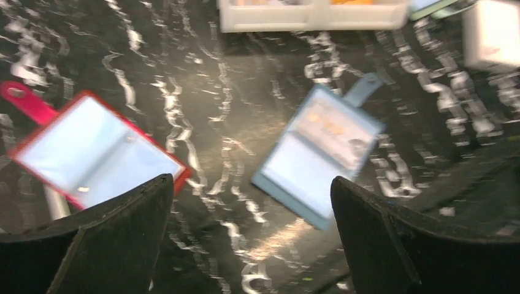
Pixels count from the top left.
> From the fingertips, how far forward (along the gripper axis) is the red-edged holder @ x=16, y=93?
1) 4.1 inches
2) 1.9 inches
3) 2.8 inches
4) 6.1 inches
4
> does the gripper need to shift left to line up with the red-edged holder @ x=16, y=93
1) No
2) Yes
2
